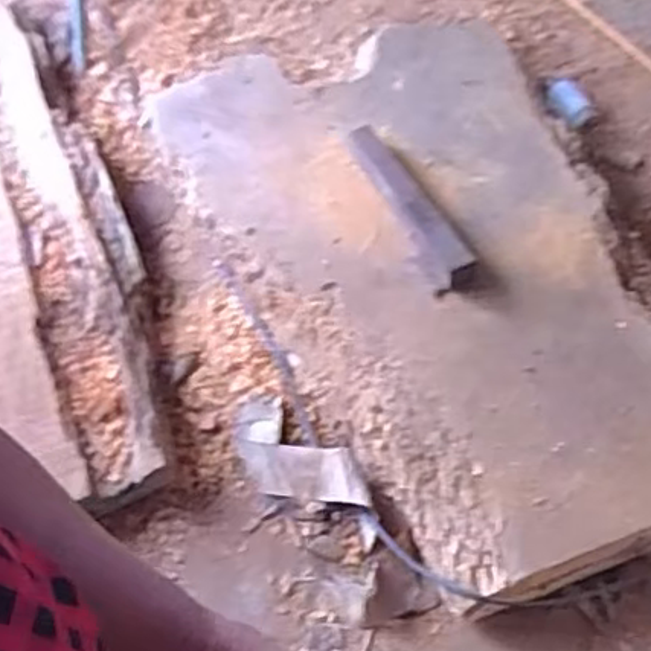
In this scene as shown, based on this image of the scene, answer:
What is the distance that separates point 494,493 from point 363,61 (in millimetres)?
952

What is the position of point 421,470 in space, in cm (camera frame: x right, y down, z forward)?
(13.8, 20.9, 125.2)

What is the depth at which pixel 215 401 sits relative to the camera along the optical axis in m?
1.480

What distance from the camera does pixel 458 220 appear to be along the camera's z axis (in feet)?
4.789

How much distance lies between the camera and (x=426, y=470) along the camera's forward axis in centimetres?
124.6

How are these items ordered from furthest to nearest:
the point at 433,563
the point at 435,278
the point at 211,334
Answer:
1. the point at 211,334
2. the point at 435,278
3. the point at 433,563

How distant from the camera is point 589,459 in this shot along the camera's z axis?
46.65 inches

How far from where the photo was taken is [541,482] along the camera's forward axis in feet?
3.870

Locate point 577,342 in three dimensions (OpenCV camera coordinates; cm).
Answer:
(37.6, 2.7, 132.0)

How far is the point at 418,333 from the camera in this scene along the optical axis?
137.8 centimetres

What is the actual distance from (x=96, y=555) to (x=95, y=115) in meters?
1.647

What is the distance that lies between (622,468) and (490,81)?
0.842 meters

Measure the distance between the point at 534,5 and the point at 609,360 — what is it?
36.81 inches

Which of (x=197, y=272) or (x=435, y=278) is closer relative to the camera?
(x=435, y=278)

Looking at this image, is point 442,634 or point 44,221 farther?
point 44,221

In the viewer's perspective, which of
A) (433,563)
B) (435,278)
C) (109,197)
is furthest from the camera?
(109,197)

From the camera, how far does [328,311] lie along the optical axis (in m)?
1.419

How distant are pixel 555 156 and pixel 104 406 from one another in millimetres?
870

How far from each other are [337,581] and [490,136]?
0.816 meters

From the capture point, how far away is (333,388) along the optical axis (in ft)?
4.567

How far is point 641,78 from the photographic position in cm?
180.6

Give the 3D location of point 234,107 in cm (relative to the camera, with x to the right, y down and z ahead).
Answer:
(-16.9, -39.8, 176.3)
